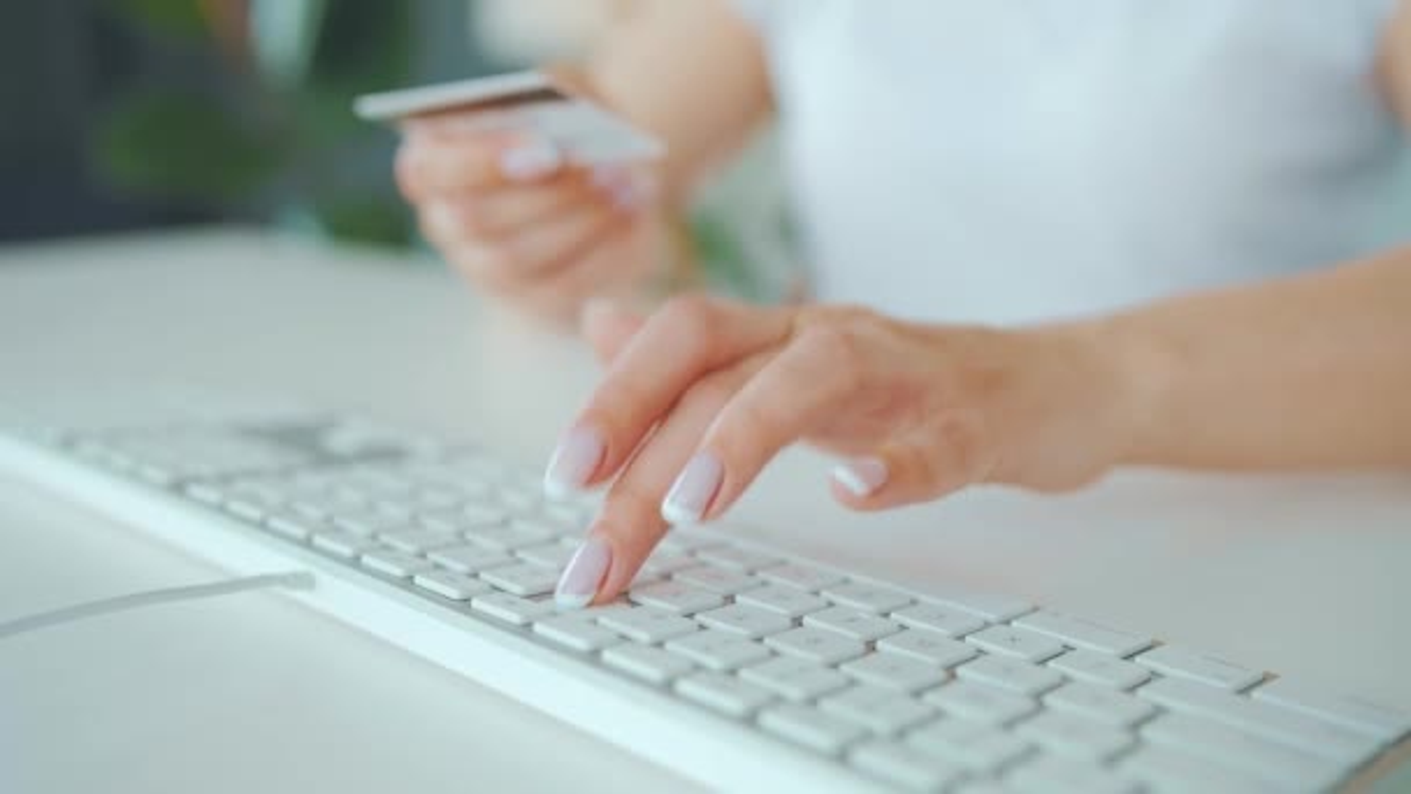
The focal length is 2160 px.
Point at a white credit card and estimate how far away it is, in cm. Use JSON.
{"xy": [521, 114], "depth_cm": 56.3}
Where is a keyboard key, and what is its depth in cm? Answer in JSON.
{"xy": [1261, 718], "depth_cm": 34.7}
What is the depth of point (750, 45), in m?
0.780
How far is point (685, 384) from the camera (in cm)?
43.9
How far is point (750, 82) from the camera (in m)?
0.797
